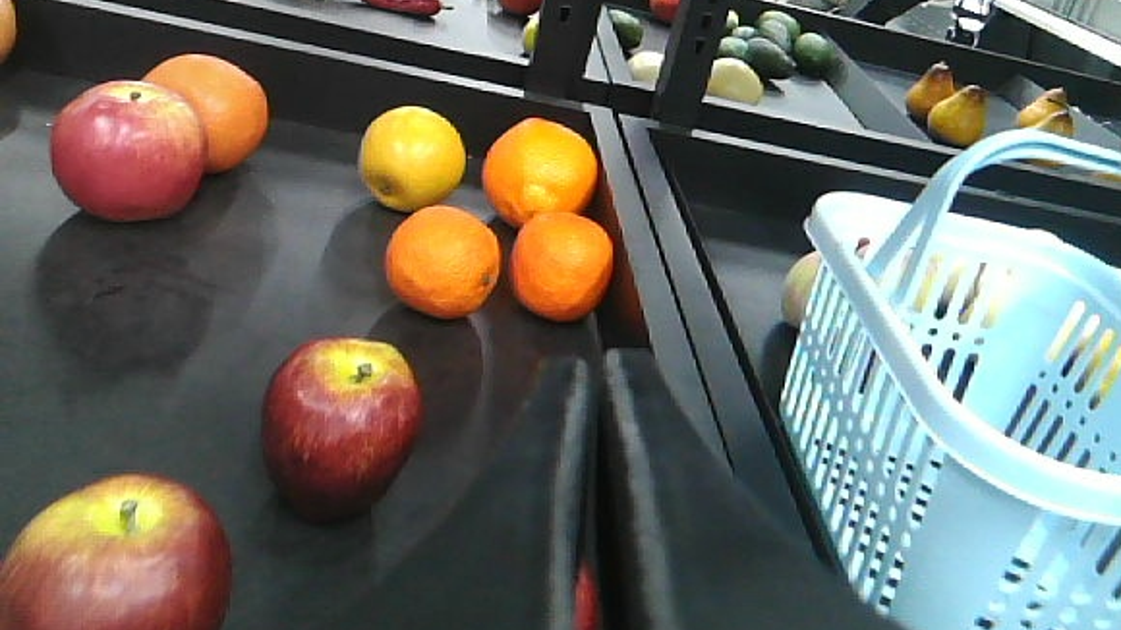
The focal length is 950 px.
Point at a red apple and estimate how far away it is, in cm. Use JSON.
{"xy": [126, 138], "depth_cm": 61.1}
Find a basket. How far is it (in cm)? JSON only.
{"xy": [1054, 557], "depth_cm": 39.9}
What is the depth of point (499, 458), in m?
0.09
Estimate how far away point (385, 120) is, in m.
0.75
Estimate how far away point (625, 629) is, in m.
0.07
